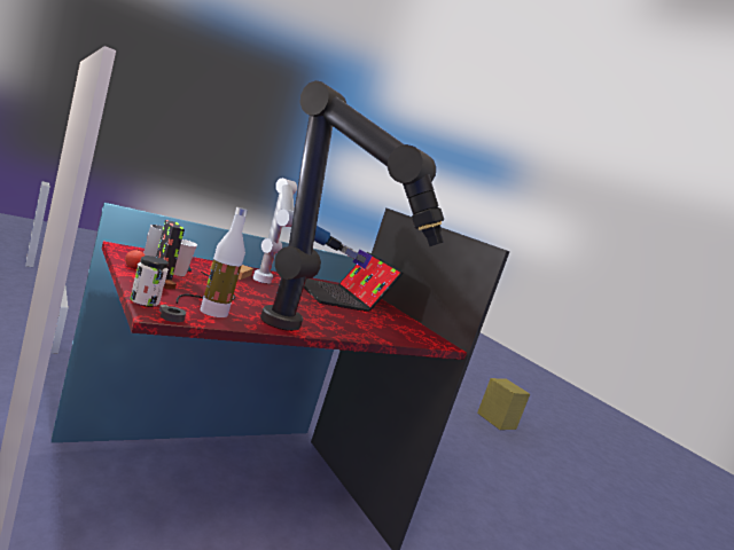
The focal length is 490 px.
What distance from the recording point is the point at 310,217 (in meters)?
1.388

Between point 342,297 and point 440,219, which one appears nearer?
point 440,219

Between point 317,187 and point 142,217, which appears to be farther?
point 142,217

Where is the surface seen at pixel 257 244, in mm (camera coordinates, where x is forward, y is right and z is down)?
(2142, -477, -132)

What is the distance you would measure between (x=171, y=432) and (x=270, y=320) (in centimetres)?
115.2

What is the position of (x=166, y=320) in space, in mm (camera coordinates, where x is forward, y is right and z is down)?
(1208, -491, 111)

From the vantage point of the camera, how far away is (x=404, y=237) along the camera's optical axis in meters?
2.197

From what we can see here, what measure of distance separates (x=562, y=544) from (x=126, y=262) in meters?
2.300

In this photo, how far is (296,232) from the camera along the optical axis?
4.563 ft

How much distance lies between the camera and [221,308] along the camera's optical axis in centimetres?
134.2

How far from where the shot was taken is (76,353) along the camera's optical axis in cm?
188.8

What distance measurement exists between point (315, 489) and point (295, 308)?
112.8 cm

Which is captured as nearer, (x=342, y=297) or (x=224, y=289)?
(x=224, y=289)

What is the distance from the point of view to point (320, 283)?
2.108 meters

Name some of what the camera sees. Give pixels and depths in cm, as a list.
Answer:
- bottle (225, 269): 131.6 cm
- laptop (357, 287): 209.0 cm
- jar (149, 281): 123.4 cm
- box (170, 245): 147.2 cm

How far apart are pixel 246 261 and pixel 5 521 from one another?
1230 millimetres

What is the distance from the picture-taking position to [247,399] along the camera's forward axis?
235.7 cm

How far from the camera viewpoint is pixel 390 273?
6.536 feet
